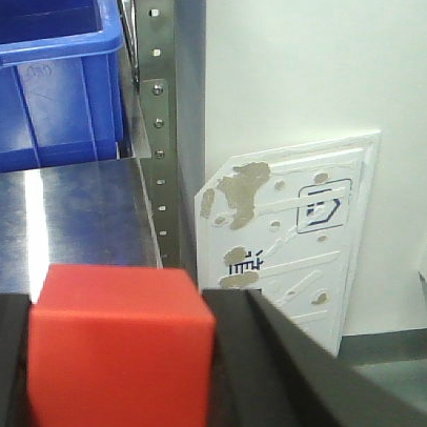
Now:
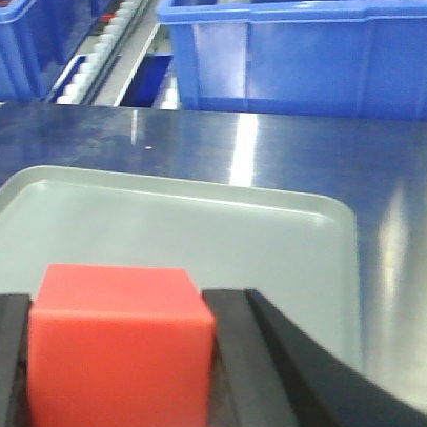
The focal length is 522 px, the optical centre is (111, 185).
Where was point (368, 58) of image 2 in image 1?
[24, 105]
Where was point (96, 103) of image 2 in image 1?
out of view
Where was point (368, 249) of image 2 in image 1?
hidden
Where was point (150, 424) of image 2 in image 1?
moved
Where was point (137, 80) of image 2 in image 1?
out of view
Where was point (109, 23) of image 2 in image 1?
out of view
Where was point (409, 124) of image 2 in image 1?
[82, 167]
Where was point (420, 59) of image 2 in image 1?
[74, 99]
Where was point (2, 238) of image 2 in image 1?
out of view
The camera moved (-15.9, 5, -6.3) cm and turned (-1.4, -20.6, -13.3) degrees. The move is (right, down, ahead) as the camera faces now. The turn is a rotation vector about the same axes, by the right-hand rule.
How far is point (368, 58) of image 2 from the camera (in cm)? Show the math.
Match in image 1: (24, 105)
Lens distortion: small
Without the rotation = (24, 105) rotated by (1.4, 20.6, 13.3) degrees = (235, 95)
Shift in x = 235 − 368 = -133 px
Pixels from centre = 235 − 111 = 124 px
Depth = (focal length × move right − pixels from centre × move ahead) / shift = (522 × (-15.9) − 124 × (-6.3)) / (-133) = (-8299.8 − (-781.2)) / (-133) = -7518.6 / (-133) = 56.5 cm
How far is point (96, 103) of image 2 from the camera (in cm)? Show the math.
Match in image 1: out of view, so can't triangulate
Estimated depth ≈ 73.6 cm
